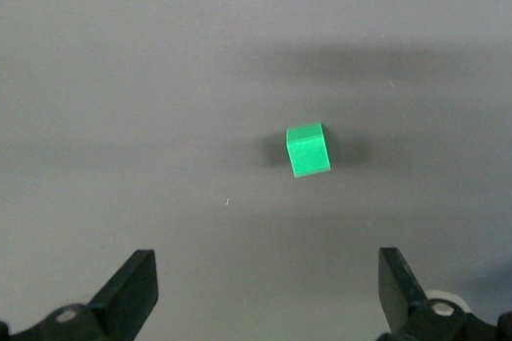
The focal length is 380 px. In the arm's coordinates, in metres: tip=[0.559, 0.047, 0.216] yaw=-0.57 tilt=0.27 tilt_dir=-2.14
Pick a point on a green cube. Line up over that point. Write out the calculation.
Green cube: pixel (306, 144)
Spot straight below the gripper: (281, 113)
Error right in the picture ≈ 0.022 m
Error up in the picture ≈ -0.019 m
Picture right, in the arm's axes = (cos(yaw), sin(yaw)) = (cos(-0.57), sin(-0.57)) = (0.842, -0.540)
Picture up, in the arm's axes = (-sin(yaw), cos(yaw)) = (0.540, 0.842)
Move = error right × picture right + error up × picture up = 0.022 × (0.842, -0.540) + (-0.019) × (0.540, 0.842) = (0.008, -0.028) m
New position = tip + move = (0.559, 0.047) + (0.008, -0.028) = (0.567, 0.019) m
Distance to move = √(0.008² + (-0.028)²) = 0.029 m
Lined up before the move (within 0.02 m)? 0.029 ≥ 0.02, so no
